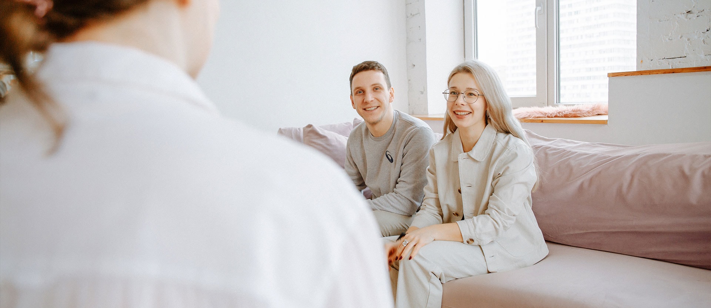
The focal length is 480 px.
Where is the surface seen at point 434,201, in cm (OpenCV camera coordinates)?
(32, 19, 194)

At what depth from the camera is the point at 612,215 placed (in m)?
1.73

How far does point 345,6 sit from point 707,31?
2503 millimetres

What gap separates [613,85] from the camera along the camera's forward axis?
282 centimetres

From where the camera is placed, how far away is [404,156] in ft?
7.30

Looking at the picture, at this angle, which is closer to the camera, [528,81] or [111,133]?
[111,133]

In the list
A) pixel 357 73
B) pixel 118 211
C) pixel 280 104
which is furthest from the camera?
pixel 280 104

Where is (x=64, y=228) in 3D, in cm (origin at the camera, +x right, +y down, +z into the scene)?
(-16, 4, 27)

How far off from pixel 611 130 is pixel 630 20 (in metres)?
1.02

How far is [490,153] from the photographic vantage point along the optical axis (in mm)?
1824

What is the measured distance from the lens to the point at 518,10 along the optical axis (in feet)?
13.3

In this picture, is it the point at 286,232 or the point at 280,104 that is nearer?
the point at 286,232

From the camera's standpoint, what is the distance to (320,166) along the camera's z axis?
0.30 m

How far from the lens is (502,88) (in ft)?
6.18

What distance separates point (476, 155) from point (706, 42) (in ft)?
5.33

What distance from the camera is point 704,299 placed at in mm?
1331

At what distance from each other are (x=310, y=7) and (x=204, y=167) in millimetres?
3709

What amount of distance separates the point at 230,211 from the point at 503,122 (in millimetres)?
1728

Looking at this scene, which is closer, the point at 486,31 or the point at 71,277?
the point at 71,277

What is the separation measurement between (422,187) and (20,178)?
1983mm

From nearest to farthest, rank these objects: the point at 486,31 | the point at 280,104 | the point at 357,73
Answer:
the point at 357,73
the point at 280,104
the point at 486,31

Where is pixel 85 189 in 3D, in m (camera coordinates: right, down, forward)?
(-0.15, 0.02, 0.27)

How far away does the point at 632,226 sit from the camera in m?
1.69
